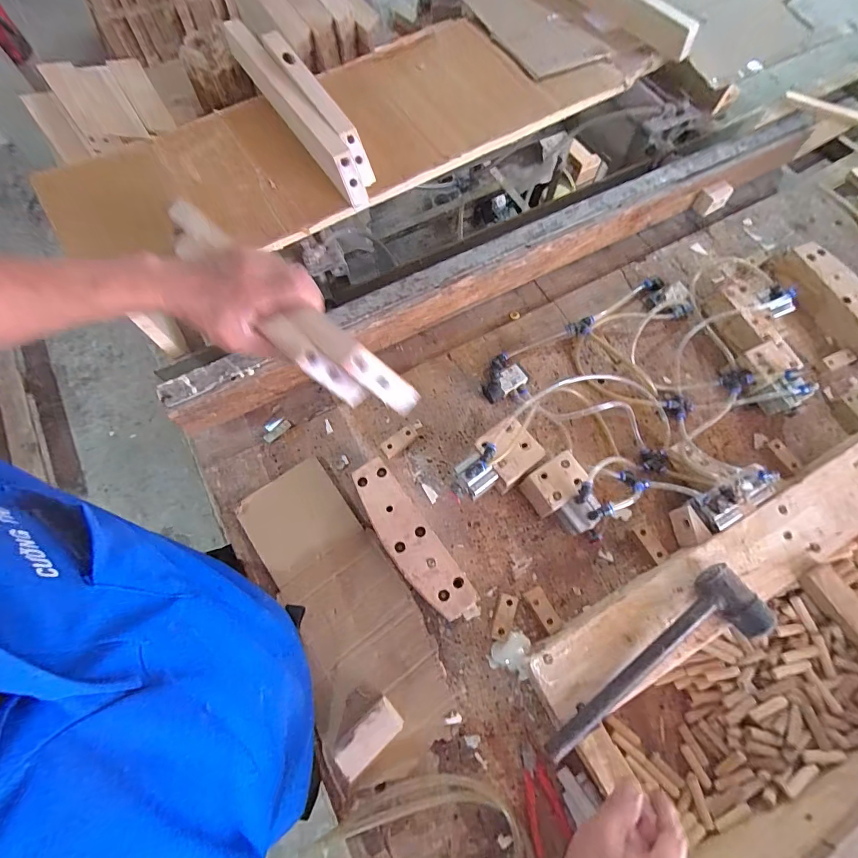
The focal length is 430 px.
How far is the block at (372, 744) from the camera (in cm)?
55.3
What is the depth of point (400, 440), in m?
0.705
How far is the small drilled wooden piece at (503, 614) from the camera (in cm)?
61.5
